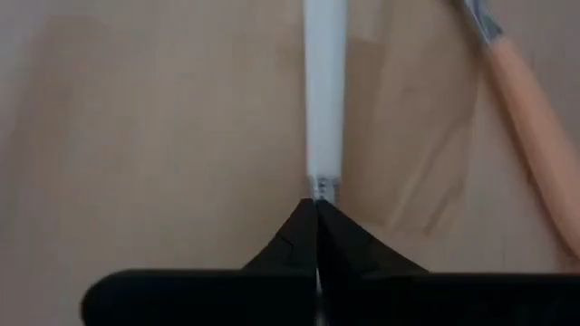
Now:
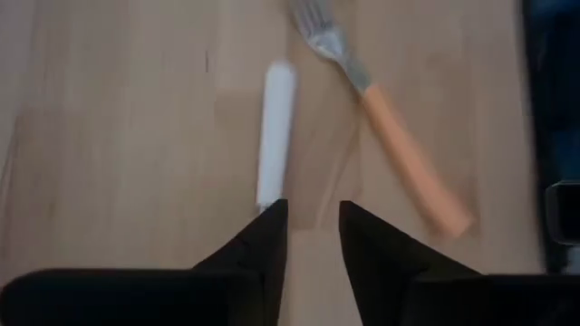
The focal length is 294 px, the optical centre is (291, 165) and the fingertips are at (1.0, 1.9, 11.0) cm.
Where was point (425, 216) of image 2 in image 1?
[561, 239]
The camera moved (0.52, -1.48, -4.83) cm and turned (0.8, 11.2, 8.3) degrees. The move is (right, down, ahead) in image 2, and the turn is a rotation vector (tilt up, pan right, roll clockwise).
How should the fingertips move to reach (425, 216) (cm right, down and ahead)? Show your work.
Match in image 1: (561, 239)
Lens distortion: small
Corrected for the turn = (561, 239) rotated by (-0.8, -11.2, -8.3) degrees = (477, 202)
Parallax in x = 477 − 425 = 52 px
Pixels from centre = 477 − 291 = 186 px
Depth = (focal length × move right − pixels from centre × move ahead) / parallax = (294 × 0.52 − 186 × (-4.83)) / 52 = (152.88 − (-898.38)) / 52 = 1051.26 / 52 = 20.2 cm
Right of the camera = (x − centre x) × depth / focal length = (425 − 291) × 20.2 / 294 = 9.2 cm
Down from the camera = (y − centre y) × depth / focal length = (216 − 165) × 20.2 / 294 = 3.5 cm
Offset = (right, down, depth) − fingertips = (9.2, 3.5, 20.2) − (1.0, 1.9, 11.0) = (8.2, 1.6, 9.2) cm
Between the fingers? no
